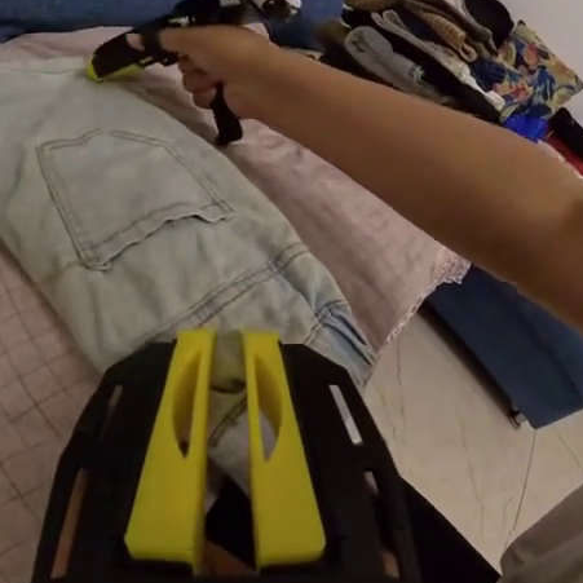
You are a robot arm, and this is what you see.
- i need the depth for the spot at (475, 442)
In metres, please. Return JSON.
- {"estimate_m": 3.32}
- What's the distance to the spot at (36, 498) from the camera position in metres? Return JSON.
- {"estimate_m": 0.35}
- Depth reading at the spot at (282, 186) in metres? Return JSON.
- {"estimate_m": 1.10}
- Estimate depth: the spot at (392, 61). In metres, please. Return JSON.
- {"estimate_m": 1.70}
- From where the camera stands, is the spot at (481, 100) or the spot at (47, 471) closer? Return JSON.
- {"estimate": "spot at (47, 471)"}
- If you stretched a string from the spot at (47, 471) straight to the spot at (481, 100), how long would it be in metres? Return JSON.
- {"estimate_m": 2.30}
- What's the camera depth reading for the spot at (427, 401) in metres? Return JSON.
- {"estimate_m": 3.26}
